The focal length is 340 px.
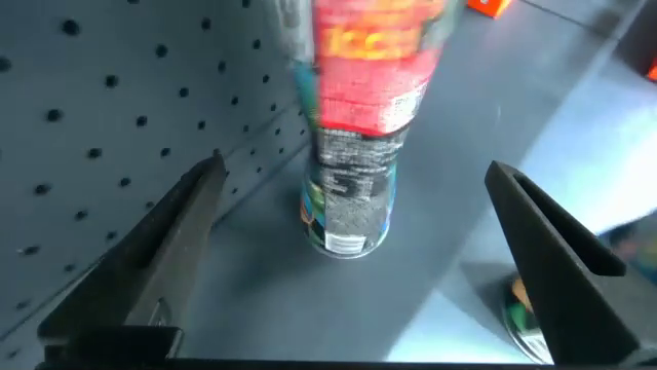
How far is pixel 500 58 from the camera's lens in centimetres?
37.3

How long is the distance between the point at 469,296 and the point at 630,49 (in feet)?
1.267

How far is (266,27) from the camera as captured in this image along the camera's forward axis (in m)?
0.175

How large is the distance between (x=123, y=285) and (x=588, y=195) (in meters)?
0.334

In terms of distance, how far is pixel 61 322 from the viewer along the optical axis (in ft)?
0.214

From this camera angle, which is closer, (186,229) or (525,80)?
(186,229)

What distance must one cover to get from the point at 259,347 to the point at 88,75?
6.73 inches

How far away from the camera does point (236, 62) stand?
0.173 metres

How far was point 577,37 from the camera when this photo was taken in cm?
39.7

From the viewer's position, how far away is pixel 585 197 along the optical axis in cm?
27.8

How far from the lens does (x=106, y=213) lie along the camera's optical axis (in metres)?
0.164

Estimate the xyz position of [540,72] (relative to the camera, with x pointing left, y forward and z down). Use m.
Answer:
(-0.232, 0.363, -0.128)

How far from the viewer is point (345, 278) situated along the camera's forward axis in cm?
23.2

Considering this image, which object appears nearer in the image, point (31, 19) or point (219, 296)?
point (31, 19)

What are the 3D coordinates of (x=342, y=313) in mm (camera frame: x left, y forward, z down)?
(-9, 220, 82)

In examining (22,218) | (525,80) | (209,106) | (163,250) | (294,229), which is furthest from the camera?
(525,80)

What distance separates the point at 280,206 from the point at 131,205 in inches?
4.19

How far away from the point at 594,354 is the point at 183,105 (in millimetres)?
175

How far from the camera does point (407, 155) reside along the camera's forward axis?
0.959ft

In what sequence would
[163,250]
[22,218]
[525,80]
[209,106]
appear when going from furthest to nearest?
[525,80], [209,106], [22,218], [163,250]

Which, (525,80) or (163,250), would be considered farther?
(525,80)

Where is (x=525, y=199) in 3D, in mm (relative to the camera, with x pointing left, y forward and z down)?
(-60, 101, 3)

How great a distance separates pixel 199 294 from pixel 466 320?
17.8 cm
